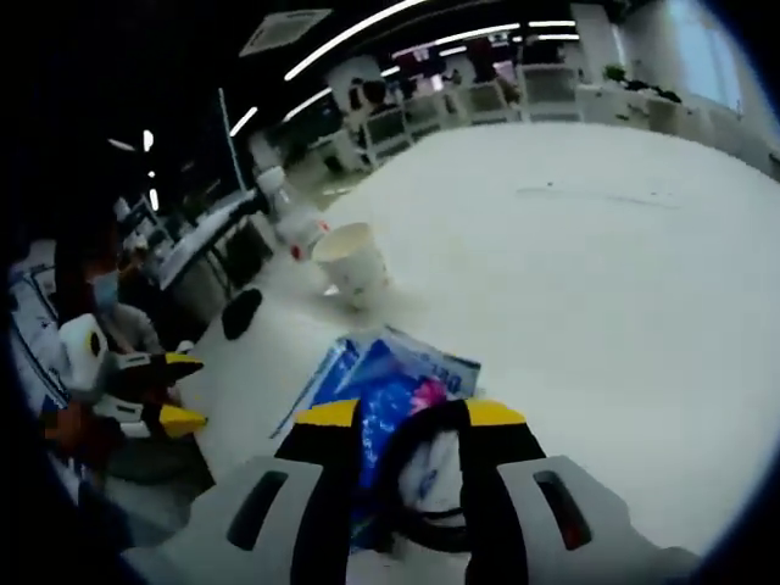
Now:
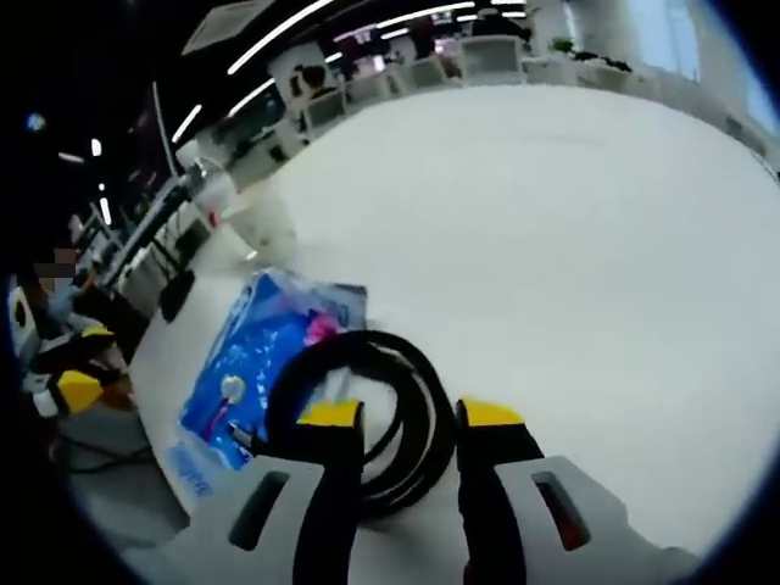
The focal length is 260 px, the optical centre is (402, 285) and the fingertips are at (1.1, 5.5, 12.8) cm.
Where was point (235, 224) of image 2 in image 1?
[330, 270]
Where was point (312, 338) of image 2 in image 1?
[420, 400]
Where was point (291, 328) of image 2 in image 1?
[398, 388]
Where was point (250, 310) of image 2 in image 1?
[358, 369]
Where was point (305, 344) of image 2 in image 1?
[413, 406]
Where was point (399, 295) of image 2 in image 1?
[502, 362]
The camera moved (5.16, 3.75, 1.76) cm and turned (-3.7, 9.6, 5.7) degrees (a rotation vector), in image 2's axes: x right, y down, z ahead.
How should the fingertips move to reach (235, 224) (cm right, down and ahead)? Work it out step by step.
In image 1: (330, 270)
Lens distortion: too large to triangulate
Depth ≈ 21.0 cm
Right of the camera ≈ -16.3 cm
Down from the camera ≈ -6.0 cm
From the fingertips = (right, down, depth) - fingertips = (-16.3, -6.0, 21.0) - (1.1, 5.5, 12.8) = (-17.4, -11.5, 8.2) cm
Is that point where the fingertips would close? no
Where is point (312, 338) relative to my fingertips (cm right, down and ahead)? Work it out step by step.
In image 1: (420, 400)
Lens distortion: too large to triangulate
Depth ≈ 16.3 cm
Right of the camera ≈ -6.0 cm
Down from the camera ≈ 3.5 cm
From the fingertips = (right, down, depth) - fingertips = (-6.0, 3.5, 16.3) - (1.1, 5.5, 12.8) = (-7.1, -2.0, 3.5) cm
Is that point where the fingertips would close? no
